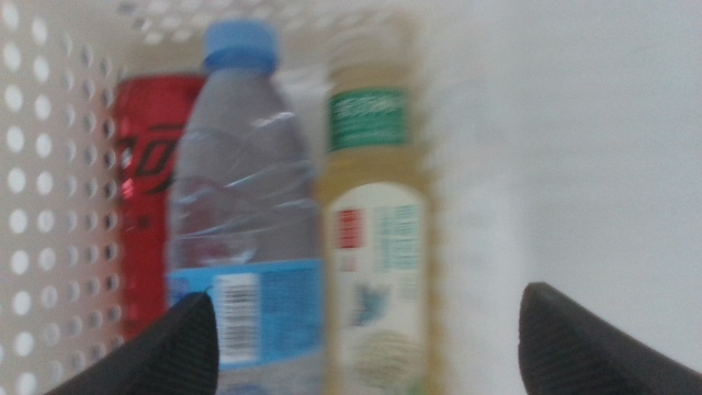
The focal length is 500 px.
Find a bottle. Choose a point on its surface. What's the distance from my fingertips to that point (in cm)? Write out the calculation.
Where the fingertips would meet: pixel (372, 319), depth ≈ 11.9 cm
Bottle: pixel (245, 210), depth ≈ 20.0 cm
Ahead = object depth - fingertip depth = 20.0 - 11.9 = 8.1 cm
Right of the fingertips ≈ -4.9 cm
Down from the fingertips ≈ -2.5 cm
Straight-line distance = sqrt(ahead^2 + right^2 + down^2) = sqrt(8.1^2 + (-4.9)^2 + (-2.5)^2) = 9.8 cm
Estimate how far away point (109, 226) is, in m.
0.251
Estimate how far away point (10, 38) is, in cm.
18.7
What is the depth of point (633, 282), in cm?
29.1
